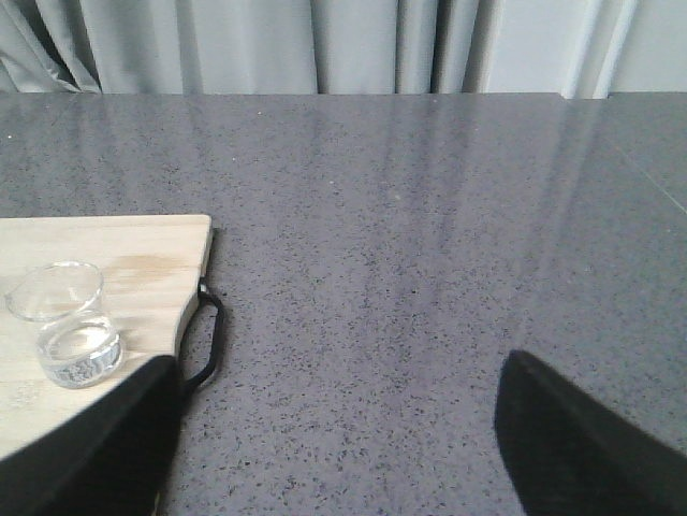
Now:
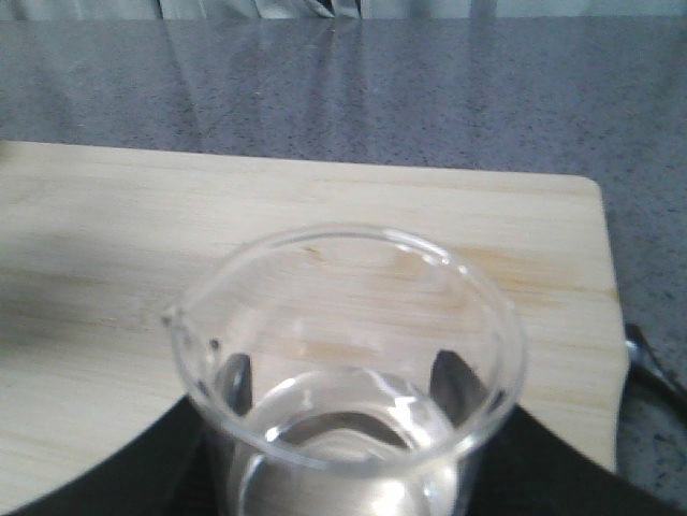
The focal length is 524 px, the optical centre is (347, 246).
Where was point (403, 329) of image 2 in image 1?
[108, 294]
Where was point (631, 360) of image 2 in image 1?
[198, 290]
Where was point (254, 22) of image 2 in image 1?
[14, 96]
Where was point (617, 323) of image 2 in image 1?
[196, 277]
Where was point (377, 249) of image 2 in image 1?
[98, 261]
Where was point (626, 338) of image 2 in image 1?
[198, 282]
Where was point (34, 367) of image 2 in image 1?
out of view
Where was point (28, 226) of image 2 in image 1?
out of view
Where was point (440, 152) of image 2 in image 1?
[146, 201]
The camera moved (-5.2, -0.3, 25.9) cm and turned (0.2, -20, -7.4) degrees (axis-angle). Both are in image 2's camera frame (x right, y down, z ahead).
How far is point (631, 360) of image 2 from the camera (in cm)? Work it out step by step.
In image 1: (198, 290)
Lens distortion: small
Without the rotation = (198, 290) rotated by (-0.2, 20, 7.4) degrees = (380, 283)
Parallax in x = 380 − 631 = -251 px
Pixels from centre = 380 − 347 = 33 px
Depth = (focal length × move right − pixels from centre × move ahead) / parallax = (524 × (-5.2) − 33 × 25.9) / (-251) = (-2724.8 − 854.7) / (-251) = -3579.5 / (-251) = 14.3 cm
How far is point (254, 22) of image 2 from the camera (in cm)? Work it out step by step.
In image 1: (14, 96)
Lens distortion: small
Without the rotation = (14, 96) rotated by (-0.2, 20, 7.4) degrees = (249, 92)
Parallax in y = 92 − 22 = 70 px
Pixels from centre = 92 − 246 = -154 px
Depth = (focal length × move down − pixels from centre × move ahead) / parallax = (524 × (-0.3) − (-154) × 25.9) / 70 = (-157.2 − (-3988.6)) / 70 = 3831.4 / 70 = 54.7 cm
